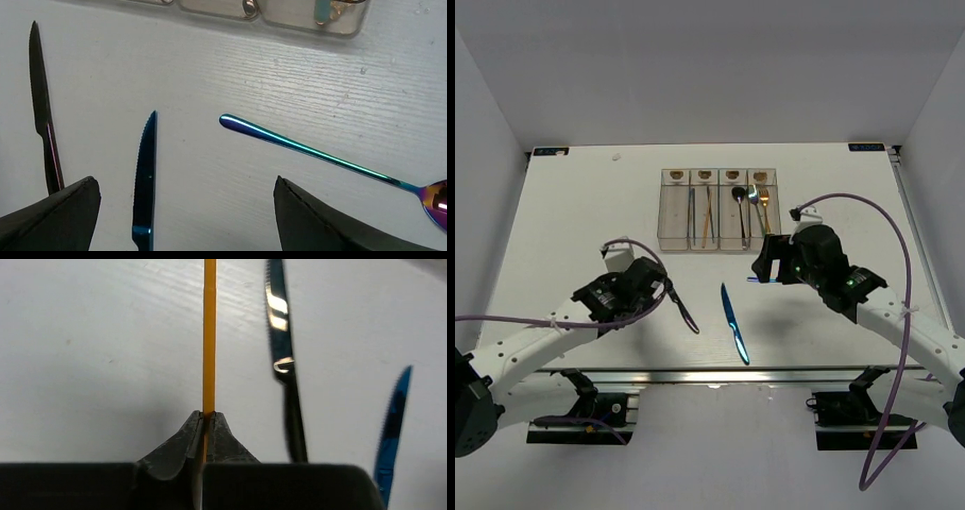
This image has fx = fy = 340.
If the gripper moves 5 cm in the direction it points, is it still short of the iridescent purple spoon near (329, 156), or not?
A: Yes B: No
A
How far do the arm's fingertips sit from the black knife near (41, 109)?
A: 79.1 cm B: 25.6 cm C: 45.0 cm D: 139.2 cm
B
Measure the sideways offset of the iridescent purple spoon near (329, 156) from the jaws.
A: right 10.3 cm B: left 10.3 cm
A
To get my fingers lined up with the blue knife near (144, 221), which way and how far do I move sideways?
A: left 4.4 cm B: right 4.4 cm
A
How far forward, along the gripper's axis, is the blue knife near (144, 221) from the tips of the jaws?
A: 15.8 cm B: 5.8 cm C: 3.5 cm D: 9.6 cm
B
